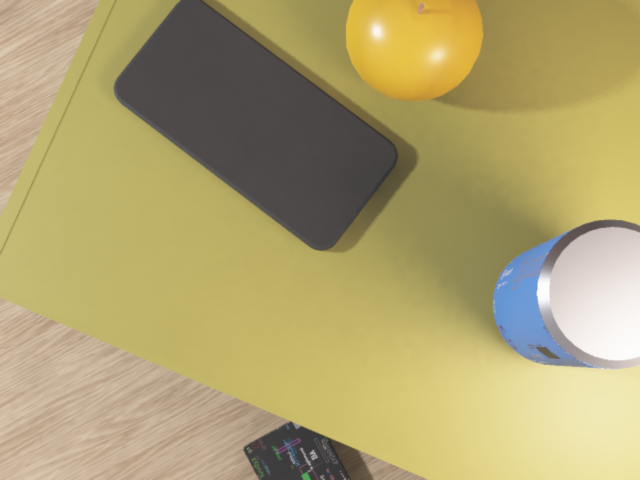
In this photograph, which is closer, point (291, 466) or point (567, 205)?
point (567, 205)

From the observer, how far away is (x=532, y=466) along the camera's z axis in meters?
0.55

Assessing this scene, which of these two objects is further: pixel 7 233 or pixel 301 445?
pixel 301 445

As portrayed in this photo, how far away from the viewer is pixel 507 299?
0.52 meters

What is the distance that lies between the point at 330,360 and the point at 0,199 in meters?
0.54

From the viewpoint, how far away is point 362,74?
53.9 cm

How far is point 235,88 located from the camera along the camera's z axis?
566 mm

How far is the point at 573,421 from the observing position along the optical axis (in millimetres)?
555

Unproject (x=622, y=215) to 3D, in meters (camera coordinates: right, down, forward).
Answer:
(0.170, -0.014, 0.568)

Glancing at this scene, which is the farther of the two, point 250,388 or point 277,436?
point 277,436

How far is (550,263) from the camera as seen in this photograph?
0.44 meters

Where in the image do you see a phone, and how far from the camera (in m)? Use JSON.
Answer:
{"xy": [256, 123], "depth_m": 0.564}

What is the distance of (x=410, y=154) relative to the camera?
0.57 meters

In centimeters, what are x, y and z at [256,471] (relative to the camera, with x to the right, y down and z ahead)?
(-5.8, 21.2, 92.6)

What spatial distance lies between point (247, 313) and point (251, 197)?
0.211 feet

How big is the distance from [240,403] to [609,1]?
53.8 cm

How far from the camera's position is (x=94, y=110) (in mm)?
573

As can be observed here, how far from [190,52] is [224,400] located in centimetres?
47.1
